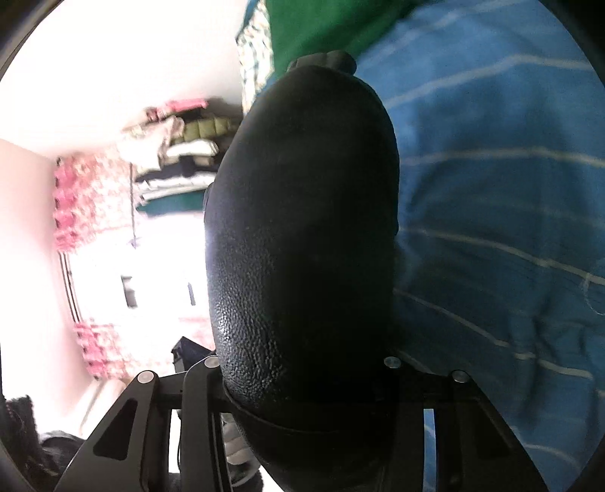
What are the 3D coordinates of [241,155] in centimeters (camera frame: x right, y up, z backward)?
(-2.2, 3.4, -7.4)

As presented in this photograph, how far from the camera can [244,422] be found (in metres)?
0.06

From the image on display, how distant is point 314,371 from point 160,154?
6.170 feet

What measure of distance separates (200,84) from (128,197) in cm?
114.7

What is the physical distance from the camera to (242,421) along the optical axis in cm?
6.5

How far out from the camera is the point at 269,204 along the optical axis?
0.230 ft

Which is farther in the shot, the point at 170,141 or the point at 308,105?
the point at 170,141

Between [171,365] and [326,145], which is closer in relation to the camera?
[326,145]

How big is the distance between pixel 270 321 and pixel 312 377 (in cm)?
2.2

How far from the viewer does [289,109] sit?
0.07m

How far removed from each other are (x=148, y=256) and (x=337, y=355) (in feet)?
7.74

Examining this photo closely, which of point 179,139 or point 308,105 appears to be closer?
point 308,105

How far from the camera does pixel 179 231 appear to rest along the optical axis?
1.81 m

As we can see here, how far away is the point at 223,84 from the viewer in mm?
1335

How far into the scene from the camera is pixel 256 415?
0.06 meters

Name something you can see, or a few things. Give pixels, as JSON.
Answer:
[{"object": "blue sheet", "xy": [492, 189]}]

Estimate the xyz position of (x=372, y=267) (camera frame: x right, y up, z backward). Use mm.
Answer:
(22, -4, -73)

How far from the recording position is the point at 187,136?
1474 millimetres
